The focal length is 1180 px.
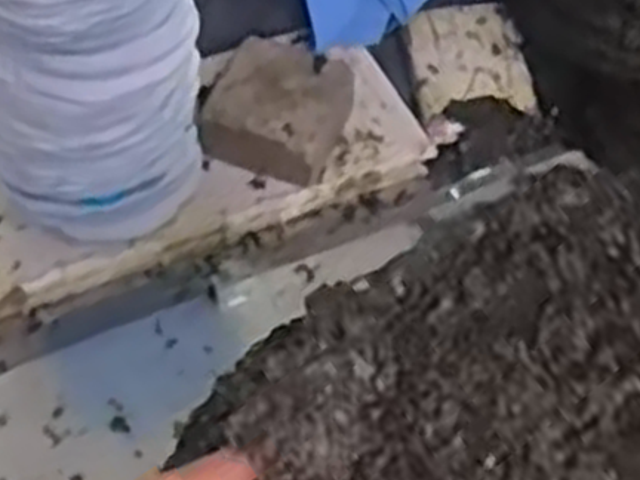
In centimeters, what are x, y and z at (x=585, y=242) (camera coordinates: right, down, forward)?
(6.5, 0.0, 29.4)

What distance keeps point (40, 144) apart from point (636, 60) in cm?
45.5

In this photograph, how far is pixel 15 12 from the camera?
27.56 inches

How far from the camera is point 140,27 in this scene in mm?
734

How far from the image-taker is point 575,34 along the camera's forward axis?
921mm

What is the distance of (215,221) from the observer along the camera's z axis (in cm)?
88.8

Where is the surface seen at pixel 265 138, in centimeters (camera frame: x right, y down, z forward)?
(-4.1, -7.6, 87.6)

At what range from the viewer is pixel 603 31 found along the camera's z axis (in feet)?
2.99

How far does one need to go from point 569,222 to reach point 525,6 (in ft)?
2.29

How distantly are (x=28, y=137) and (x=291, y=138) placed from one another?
0.639ft

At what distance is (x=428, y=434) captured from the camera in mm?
298

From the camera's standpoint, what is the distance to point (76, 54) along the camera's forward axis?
0.73 meters

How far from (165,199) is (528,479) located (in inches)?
23.95

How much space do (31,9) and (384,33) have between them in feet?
1.29

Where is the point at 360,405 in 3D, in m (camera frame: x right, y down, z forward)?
(0.010, 0.041, 0.304)

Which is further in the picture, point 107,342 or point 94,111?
point 107,342

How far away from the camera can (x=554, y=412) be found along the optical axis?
0.981ft

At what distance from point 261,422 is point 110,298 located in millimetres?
594

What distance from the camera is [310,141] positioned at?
2.853 ft
